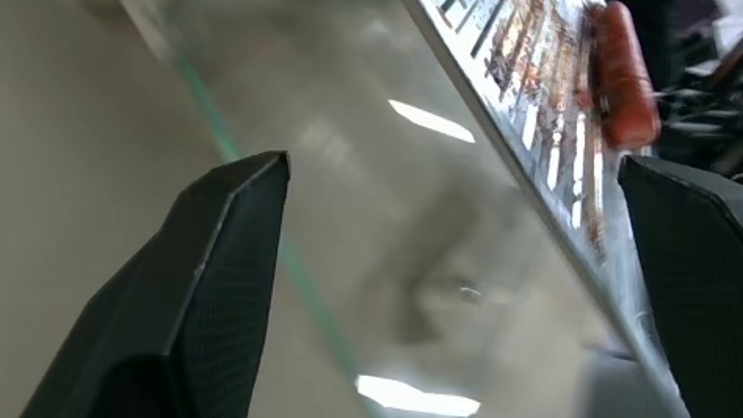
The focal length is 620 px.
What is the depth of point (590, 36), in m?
0.26
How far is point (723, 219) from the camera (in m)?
0.07
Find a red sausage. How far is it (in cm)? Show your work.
Position in the image: (623, 83)
Edges: (597, 78), (646, 73)
Size in pixels = √((646 − 597)² + (78 − 73)²) = 49 px
Physical size ≈ 1.9 cm
Depth = focal length × physical size ÷ size in pixels = 620 × 1.9 ÷ 49 = 24.0 cm
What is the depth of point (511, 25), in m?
0.18
